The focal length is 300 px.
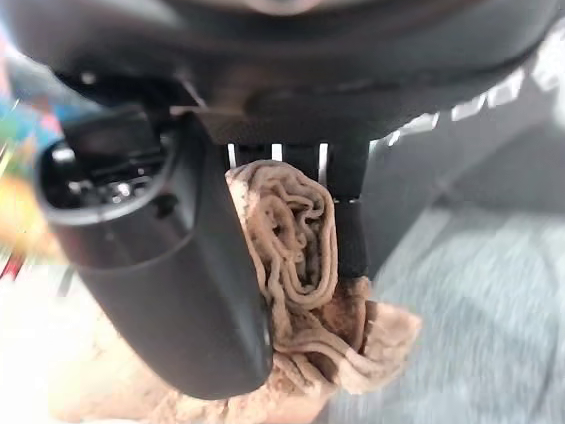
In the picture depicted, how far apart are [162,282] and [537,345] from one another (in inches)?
4.81

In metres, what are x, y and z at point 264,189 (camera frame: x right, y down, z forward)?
(-0.005, -0.007, 0.091)

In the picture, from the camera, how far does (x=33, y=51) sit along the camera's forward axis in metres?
0.05

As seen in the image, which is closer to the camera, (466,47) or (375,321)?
(466,47)

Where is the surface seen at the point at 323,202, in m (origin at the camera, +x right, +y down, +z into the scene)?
(0.013, -0.003, 0.099)

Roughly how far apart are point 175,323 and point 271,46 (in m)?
0.06

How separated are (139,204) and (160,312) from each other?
2.6cm

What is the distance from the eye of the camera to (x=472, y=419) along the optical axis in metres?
0.10

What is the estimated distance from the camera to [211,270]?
0.06 metres

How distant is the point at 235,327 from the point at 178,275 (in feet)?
0.07

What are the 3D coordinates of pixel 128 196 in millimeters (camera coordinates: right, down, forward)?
(-26, -3, 50)

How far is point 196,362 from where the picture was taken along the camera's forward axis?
0.237ft

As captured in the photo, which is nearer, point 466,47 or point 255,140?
point 466,47

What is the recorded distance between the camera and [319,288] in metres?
0.09

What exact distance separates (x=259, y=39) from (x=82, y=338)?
0.12m

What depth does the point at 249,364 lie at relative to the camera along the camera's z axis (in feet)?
0.25

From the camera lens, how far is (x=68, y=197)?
51mm

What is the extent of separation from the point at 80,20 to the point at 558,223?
0.484ft

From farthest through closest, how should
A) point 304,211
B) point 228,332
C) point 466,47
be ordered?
point 304,211 → point 228,332 → point 466,47

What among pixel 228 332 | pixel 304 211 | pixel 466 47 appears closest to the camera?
pixel 466 47

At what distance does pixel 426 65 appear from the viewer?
0.05m

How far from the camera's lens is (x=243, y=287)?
6.8cm

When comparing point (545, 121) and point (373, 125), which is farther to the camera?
point (545, 121)
